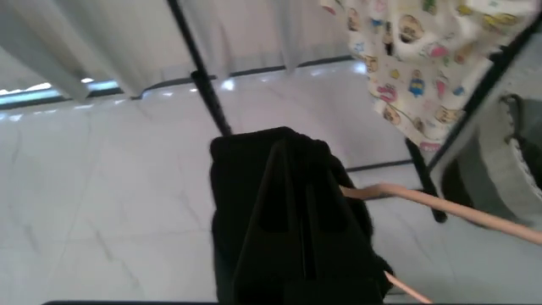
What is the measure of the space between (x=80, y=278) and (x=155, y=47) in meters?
1.112

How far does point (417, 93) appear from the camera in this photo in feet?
1.939

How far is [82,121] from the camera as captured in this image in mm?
1524

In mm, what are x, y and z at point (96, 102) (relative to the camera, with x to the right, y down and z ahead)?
(-1009, -303, 1581)

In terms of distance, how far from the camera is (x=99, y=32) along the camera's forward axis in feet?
4.107

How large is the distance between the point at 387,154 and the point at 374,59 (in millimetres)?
676

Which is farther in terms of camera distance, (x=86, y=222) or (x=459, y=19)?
(x=86, y=222)

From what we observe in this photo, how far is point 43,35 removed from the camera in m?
1.293

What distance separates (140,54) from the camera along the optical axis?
4.692 feet

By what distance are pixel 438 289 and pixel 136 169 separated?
1.360 meters

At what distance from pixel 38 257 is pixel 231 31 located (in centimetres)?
134.4

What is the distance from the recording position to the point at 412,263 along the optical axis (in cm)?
100.2

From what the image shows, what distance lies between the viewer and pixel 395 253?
3.359ft

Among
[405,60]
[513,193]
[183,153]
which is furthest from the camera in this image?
[183,153]

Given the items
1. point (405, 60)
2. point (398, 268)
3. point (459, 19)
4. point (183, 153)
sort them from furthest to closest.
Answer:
point (183, 153) > point (398, 268) > point (405, 60) > point (459, 19)

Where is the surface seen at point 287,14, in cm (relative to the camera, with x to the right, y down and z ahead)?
(8.3, -65.9, 129.1)

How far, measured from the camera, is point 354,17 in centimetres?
63.5

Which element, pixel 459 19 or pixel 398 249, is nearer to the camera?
pixel 459 19

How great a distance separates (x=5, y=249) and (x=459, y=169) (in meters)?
1.897

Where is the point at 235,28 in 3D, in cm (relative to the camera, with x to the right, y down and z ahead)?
(-16.9, -62.1, 134.8)

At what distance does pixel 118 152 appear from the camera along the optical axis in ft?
4.581

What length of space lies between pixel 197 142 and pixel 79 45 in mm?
752

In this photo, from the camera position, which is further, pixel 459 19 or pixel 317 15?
pixel 317 15
